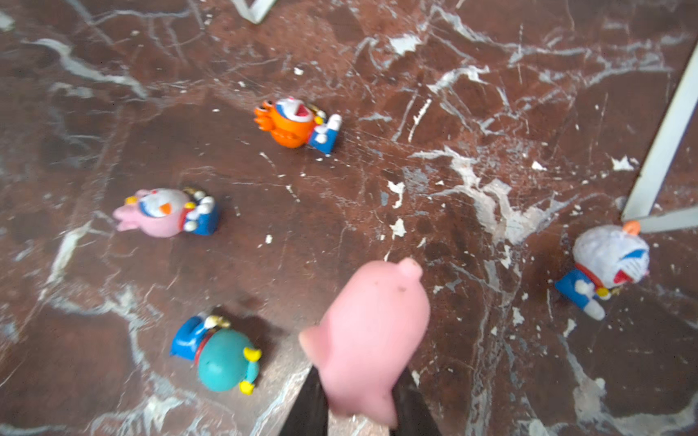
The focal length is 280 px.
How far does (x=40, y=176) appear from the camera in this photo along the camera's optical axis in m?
0.205

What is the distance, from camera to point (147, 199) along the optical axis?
0.536 ft

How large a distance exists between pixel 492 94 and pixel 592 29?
82mm

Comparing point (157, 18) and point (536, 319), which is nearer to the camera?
point (536, 319)

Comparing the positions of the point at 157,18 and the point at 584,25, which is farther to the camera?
the point at 157,18

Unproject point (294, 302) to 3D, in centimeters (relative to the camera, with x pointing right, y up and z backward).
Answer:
(-3.4, -4.9, -17.2)

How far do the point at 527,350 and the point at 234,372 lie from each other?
0.529 ft

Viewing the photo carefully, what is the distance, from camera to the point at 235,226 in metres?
0.184

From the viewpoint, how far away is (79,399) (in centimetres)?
17.6

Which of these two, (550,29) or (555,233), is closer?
(555,233)

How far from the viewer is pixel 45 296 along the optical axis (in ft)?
0.621

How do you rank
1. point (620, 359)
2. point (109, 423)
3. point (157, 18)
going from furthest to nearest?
point (157, 18) → point (109, 423) → point (620, 359)

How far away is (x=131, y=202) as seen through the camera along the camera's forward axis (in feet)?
0.555

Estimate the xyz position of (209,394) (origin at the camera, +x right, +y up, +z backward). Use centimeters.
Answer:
(-8.3, -9.8, -16.9)

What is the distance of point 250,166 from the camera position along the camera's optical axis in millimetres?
190

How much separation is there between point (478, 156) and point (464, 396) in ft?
0.437

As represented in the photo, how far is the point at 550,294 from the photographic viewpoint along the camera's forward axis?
6.24 inches

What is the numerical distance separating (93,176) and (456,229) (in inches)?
9.97

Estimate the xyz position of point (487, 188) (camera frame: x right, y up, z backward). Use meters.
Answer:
(0.087, 0.017, -0.172)

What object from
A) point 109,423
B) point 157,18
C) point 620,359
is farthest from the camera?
point 157,18

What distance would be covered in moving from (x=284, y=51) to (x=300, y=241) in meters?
0.133

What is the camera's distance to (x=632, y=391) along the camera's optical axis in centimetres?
14.7

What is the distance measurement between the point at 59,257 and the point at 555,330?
319 mm
